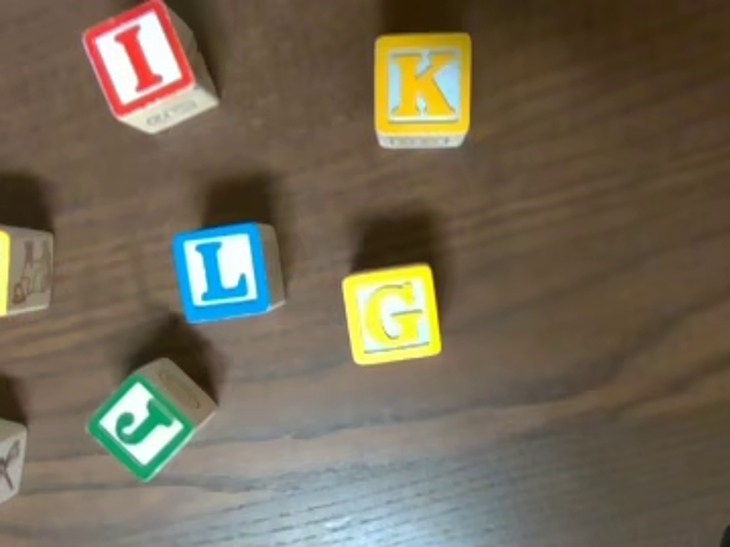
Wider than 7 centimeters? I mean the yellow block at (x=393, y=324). No
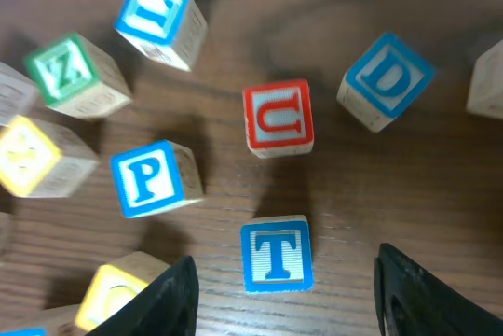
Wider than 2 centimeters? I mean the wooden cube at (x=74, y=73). Yes
